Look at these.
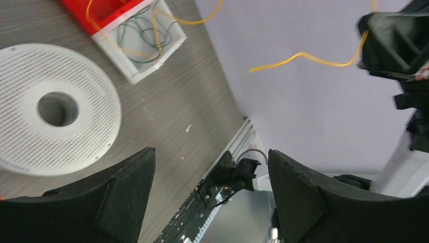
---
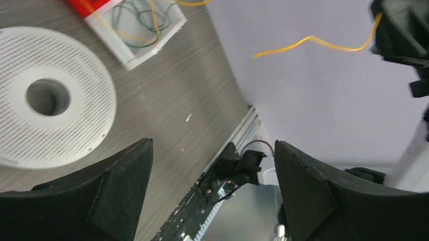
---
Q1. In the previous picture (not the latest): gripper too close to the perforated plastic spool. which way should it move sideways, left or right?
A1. Right.

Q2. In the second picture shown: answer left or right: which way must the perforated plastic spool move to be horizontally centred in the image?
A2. Right.

